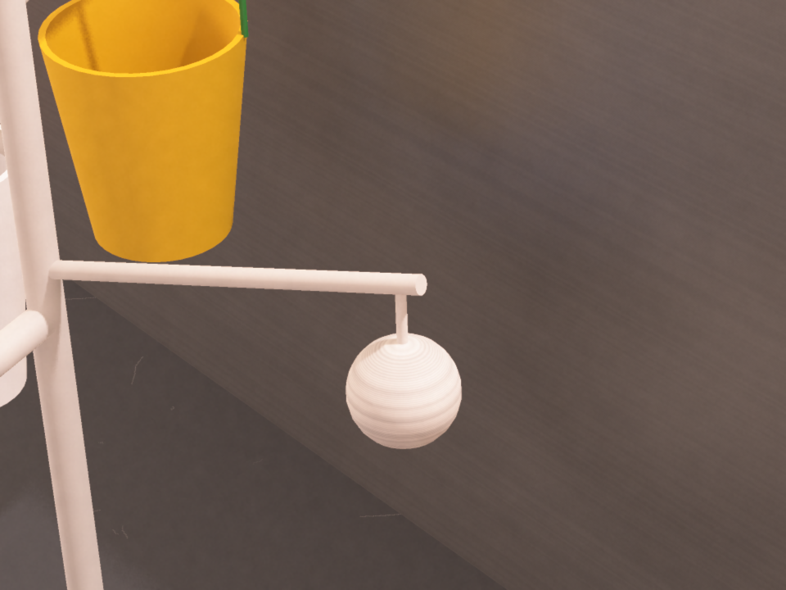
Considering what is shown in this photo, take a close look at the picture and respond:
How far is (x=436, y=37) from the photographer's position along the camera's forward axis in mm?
942

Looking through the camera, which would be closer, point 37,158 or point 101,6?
point 37,158

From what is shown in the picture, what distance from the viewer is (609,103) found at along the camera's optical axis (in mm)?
873

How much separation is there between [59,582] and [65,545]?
175 millimetres

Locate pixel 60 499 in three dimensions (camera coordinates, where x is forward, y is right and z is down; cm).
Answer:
(89.8, -13.1, 8.1)

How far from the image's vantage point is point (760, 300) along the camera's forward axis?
84.9 centimetres

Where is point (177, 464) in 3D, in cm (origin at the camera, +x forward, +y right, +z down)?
(115.4, -10.9, 8.6)

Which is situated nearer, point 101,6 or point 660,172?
point 660,172

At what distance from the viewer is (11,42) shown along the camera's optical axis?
0.79 m

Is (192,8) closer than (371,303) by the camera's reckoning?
Yes

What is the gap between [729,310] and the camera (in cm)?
86.5

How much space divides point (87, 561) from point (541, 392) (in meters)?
0.21

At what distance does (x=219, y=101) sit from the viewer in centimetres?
93.1

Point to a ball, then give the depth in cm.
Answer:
[404, 391], 76.2 cm

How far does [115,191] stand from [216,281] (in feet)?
0.53

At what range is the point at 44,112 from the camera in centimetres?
124.7

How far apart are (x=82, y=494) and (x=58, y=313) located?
0.09m

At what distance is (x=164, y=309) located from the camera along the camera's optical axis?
1226 mm
